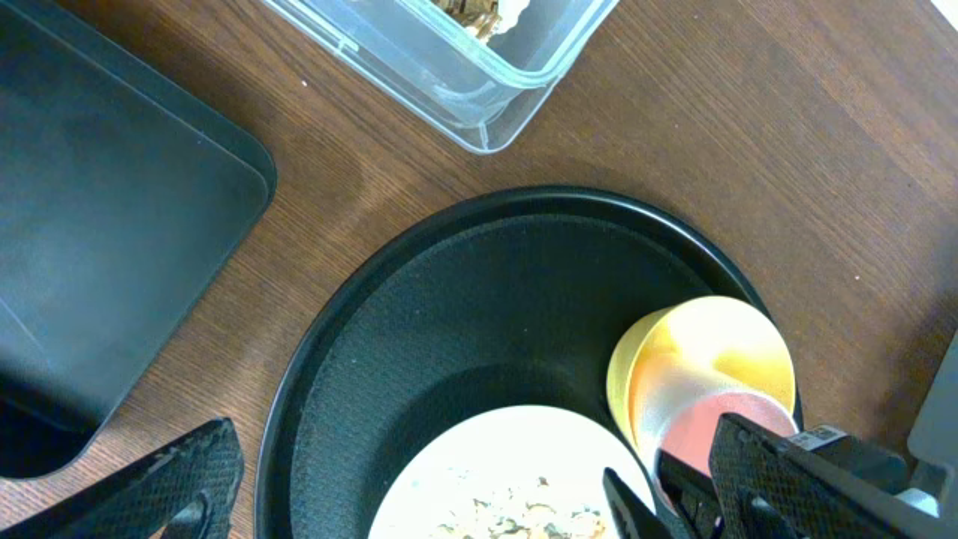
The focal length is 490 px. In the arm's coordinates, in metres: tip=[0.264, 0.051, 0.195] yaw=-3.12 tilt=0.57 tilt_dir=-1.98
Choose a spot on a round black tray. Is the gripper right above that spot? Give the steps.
Round black tray: pixel (473, 324)
Going straight down, the gripper lands at: (390, 345)
Offset right in the image ≈ 0.051 m
Offset up in the image ≈ 0.012 m
Image right, in the arm's axes = (cos(yaw), sin(yaw)) = (cos(-3.12), sin(-3.12)) = (-1.000, -0.022)
Image up, in the arm's axes = (-sin(yaw), cos(yaw)) = (0.022, -1.000)
Move = offset right · image right + offset up · image up = 0.051 · (-1.000, -0.022) + 0.012 · (0.022, -1.000) = (-0.051, -0.013) m
New position = tip + move = (0.264, 0.051) + (-0.051, -0.013) = (0.213, 0.038) m
Distance to move = √((-0.051)² + (-0.013)²) = 0.053 m
Lined up (within 0.02 m)? 0.053 ≥ 0.02, so no
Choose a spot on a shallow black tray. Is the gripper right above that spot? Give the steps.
Shallow black tray: pixel (138, 180)
Going straight down, the gripper lands at: (390, 345)
Offset right in the image ≈ -0.137 m
Offset up in the image ≈ 0.090 m
Image right, in the arm's axes = (cos(yaw), sin(yaw)) = (cos(-3.12), sin(-3.12)) = (-1.000, -0.022)
Image up, in the arm's axes = (-sin(yaw), cos(yaw)) = (0.022, -1.000)
Move = offset right · image right + offset up · image up = -0.137 · (-1.000, -0.022) + 0.090 · (0.022, -1.000) = (0.139, -0.087) m
New position = tip + move = (0.264, 0.051) + (0.139, -0.087) = (0.403, -0.036) m
Distance to move = √(0.139² + (-0.087)²) = 0.164 m
Lined up (within 0.02 m)? 0.164 ≥ 0.02, so no
